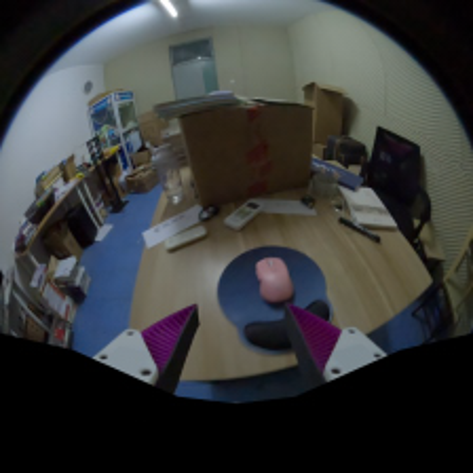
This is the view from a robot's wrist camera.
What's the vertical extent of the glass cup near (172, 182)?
12.7 cm

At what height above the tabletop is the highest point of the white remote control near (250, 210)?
1.7 cm

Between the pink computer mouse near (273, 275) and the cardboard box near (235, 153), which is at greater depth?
The cardboard box

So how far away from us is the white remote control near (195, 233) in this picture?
49.9 cm

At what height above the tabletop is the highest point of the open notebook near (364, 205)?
1.7 cm

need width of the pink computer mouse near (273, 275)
5.6 cm

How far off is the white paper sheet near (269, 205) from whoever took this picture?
58.4 cm

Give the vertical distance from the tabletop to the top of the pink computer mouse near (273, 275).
4.3 cm

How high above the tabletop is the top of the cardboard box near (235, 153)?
29.8 cm

